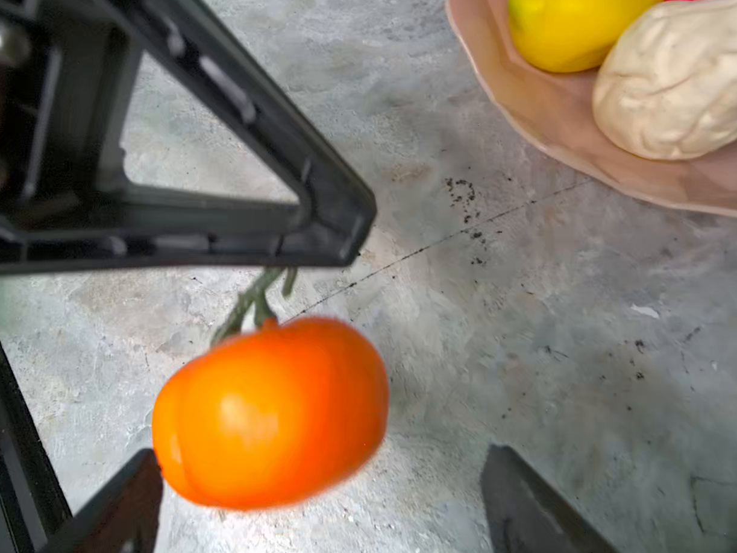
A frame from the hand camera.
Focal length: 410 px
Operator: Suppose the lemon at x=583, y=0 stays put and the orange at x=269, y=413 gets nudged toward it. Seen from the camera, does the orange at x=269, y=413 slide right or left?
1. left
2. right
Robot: 2.
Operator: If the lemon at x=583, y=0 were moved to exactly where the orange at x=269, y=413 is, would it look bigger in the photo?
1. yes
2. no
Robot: 1.
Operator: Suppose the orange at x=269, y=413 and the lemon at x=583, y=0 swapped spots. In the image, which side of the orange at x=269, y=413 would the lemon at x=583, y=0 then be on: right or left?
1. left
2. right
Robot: 1.
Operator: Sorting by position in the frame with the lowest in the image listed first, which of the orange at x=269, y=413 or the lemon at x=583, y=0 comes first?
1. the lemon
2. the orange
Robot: 2.
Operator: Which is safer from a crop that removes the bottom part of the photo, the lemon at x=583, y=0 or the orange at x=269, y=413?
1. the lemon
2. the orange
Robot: 1.
